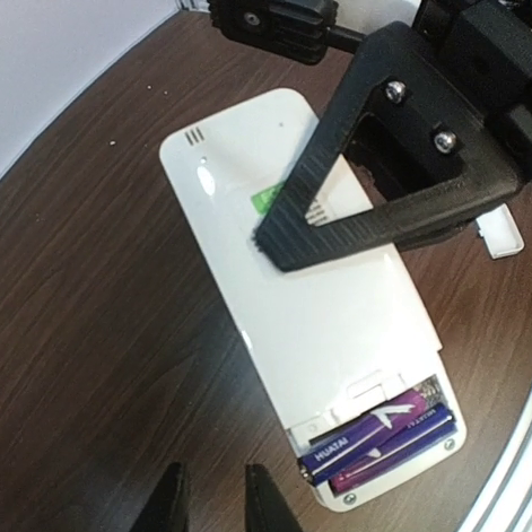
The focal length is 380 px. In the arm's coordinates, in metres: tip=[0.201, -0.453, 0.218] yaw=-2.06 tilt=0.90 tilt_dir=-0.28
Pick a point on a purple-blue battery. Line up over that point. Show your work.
Purple-blue battery: at (435, 424)
Going straight down, the gripper lands at: (280, 461)
Error right in the picture ≈ 0.065 m
Error up in the picture ≈ 0.011 m
Picture right, in the arm's axes = (cos(yaw), sin(yaw)) = (cos(-2.06), sin(-2.06)) = (-0.470, -0.883)
Picture up, in the arm's axes = (-sin(yaw), cos(yaw)) = (0.883, -0.470)
Move = error right × picture right + error up × picture up = 0.065 × (-0.470, -0.883) + 0.011 × (0.883, -0.470) = (-0.021, -0.063) m
New position = tip + move = (0.201, -0.453) + (-0.021, -0.063) = (0.180, -0.516) m
Distance to move = √((-0.021)² + (-0.063)²) = 0.066 m
Lined up to begin with (within 0.02 m)? 0.066 ≥ 0.02, so no
